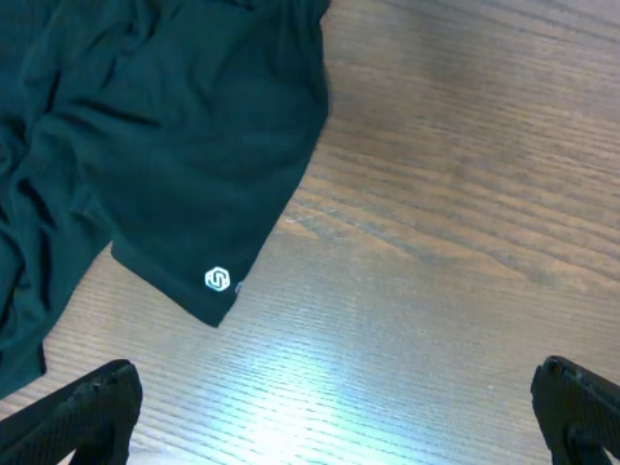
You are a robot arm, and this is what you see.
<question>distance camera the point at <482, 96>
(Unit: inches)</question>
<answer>I'd estimate 12.5 in.</answer>
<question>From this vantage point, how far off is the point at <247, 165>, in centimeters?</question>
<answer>Approximately 32.6 cm.</answer>
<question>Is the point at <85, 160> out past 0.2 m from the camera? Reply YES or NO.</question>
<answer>YES</answer>
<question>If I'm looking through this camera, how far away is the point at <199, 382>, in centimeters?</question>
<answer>It's 32.4 cm away.</answer>
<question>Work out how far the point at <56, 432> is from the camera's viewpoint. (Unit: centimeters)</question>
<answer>Roughly 7.1 cm from the viewpoint.</answer>
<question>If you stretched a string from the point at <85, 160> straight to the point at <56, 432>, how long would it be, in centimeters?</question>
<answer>About 29.2 cm.</answer>
